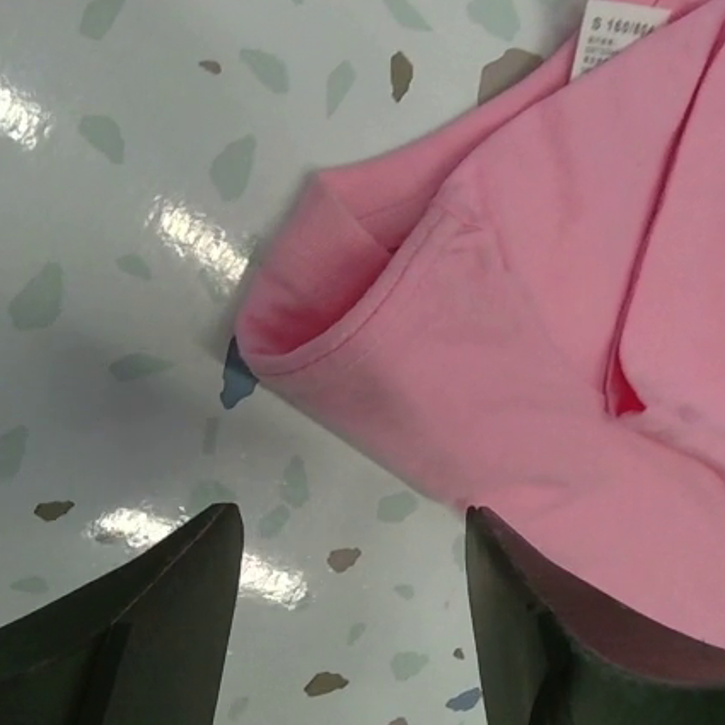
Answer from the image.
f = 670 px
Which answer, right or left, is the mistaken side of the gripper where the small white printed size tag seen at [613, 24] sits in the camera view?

left

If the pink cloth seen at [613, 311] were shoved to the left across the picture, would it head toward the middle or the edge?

the middle

